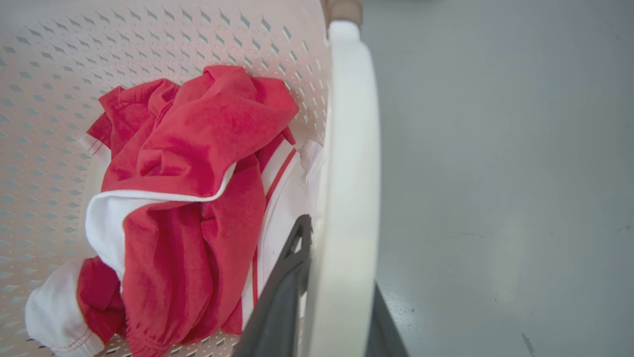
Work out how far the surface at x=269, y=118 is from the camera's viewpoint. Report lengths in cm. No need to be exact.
13

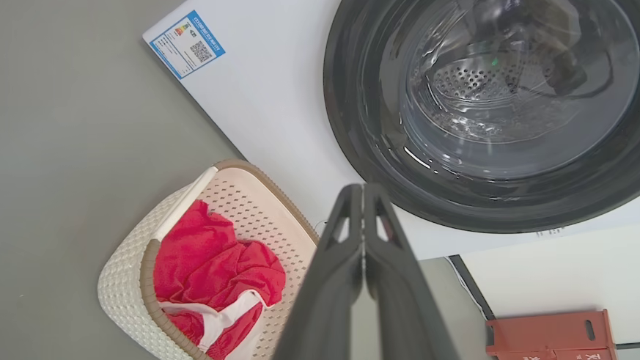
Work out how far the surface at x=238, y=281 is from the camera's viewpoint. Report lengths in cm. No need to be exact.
53

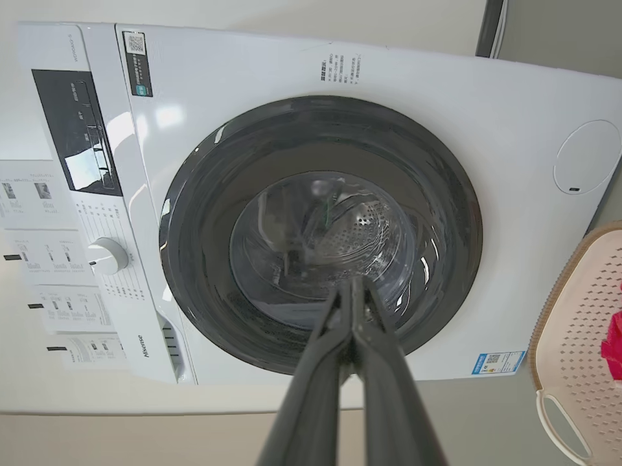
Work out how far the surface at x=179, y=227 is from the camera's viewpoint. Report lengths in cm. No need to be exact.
47

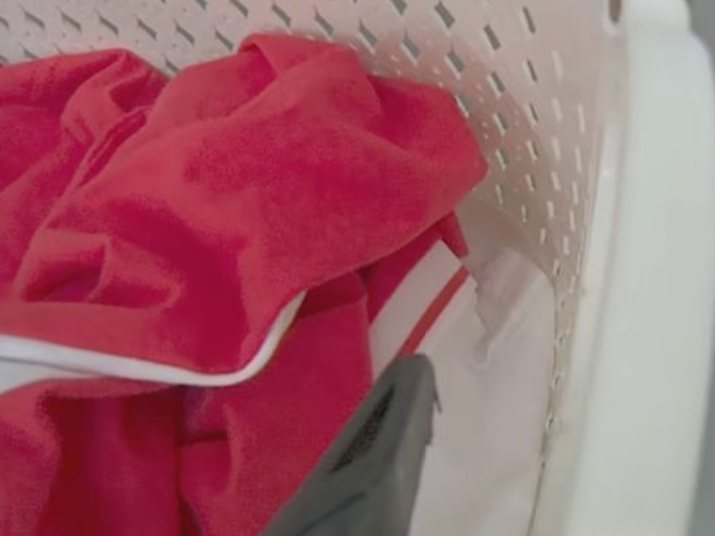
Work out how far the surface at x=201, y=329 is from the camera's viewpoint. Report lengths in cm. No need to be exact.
16

